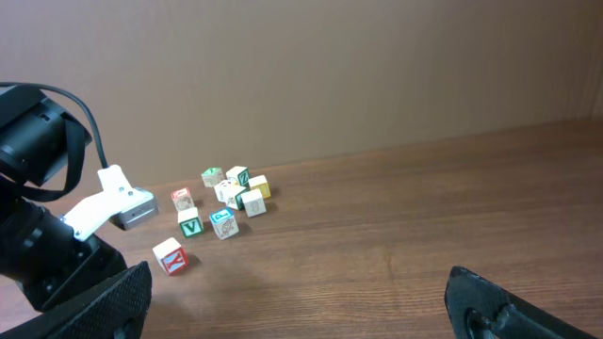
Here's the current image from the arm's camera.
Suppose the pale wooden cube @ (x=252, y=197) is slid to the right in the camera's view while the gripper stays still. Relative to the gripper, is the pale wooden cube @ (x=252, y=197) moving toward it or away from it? toward it
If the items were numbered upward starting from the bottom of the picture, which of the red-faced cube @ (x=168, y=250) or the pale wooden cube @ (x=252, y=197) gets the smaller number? the red-faced cube
